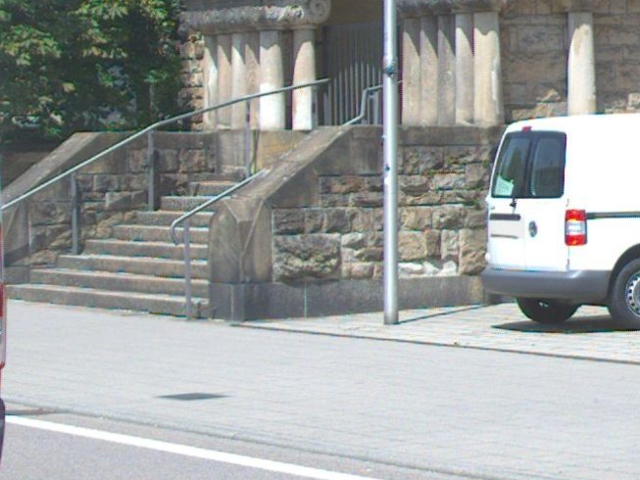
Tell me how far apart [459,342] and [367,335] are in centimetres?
168

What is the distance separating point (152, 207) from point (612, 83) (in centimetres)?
692

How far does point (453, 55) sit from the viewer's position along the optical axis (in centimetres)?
3439

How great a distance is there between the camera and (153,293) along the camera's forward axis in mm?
35302

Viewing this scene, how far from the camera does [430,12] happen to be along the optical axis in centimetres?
3459

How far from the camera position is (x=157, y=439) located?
2086cm

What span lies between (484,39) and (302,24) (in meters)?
4.47

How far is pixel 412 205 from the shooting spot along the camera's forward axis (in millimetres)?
32529

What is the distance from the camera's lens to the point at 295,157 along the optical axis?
124 ft

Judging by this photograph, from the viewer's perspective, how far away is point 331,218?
32137 millimetres

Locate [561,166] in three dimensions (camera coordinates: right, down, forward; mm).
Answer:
(2103, -640, 29311)

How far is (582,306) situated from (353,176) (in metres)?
3.44

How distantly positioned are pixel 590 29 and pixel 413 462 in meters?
15.6

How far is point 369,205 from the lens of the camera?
32.3 meters

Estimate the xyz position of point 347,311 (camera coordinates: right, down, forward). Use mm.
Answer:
(262, 679, 32303)

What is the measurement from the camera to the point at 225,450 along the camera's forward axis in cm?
2005

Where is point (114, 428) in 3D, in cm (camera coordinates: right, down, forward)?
(-132, 120, 2167)
